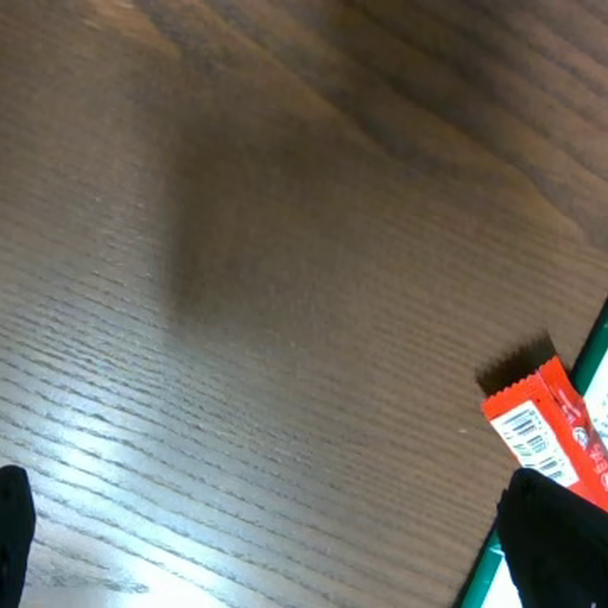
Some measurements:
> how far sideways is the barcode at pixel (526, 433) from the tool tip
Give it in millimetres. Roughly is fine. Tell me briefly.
Something like 93 mm right.
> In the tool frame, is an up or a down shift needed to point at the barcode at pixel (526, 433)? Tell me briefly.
It's down in the gripper's frame.
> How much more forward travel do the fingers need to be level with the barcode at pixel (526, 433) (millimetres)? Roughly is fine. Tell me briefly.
The barcode at pixel (526, 433) is 82 mm ahead.
